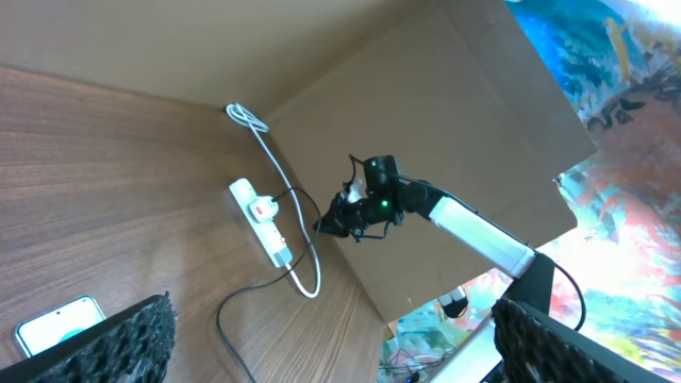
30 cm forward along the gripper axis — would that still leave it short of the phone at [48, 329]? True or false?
False
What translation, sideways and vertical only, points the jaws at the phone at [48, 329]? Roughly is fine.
Left by 26 cm, down by 17 cm
